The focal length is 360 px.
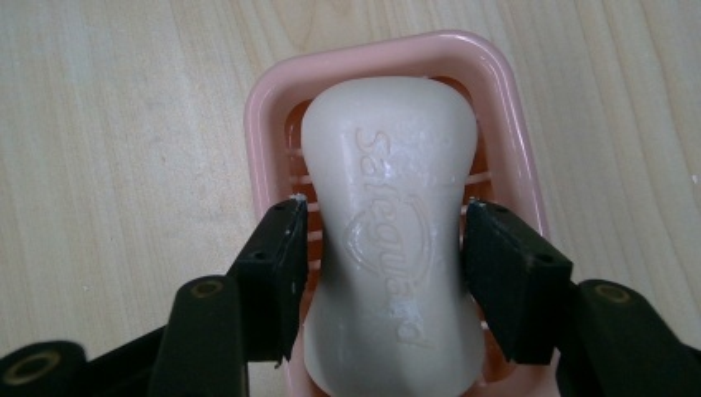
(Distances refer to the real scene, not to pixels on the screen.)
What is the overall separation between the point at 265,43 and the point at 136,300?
115mm

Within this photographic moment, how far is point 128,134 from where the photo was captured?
14.6cm

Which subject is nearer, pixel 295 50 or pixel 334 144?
pixel 334 144

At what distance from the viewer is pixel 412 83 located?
0.277 feet

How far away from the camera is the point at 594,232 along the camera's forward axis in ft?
0.45

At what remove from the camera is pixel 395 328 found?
0.07 metres

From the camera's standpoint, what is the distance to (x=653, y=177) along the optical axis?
137mm

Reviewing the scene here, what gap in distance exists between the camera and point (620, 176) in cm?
13.8

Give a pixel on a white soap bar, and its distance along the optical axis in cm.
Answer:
(389, 230), 7.7 cm

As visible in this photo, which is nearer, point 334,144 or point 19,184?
point 334,144

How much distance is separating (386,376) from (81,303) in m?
0.13

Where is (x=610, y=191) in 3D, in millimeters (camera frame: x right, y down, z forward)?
(101, -3, 138)

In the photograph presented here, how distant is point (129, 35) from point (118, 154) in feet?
0.17

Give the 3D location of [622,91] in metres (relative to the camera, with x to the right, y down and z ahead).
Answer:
(0.107, -0.042, 0.140)

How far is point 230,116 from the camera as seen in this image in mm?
145

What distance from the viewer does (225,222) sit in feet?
0.47

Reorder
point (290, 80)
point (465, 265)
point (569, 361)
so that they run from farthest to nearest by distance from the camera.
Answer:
point (290, 80)
point (465, 265)
point (569, 361)

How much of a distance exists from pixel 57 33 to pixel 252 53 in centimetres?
8.5
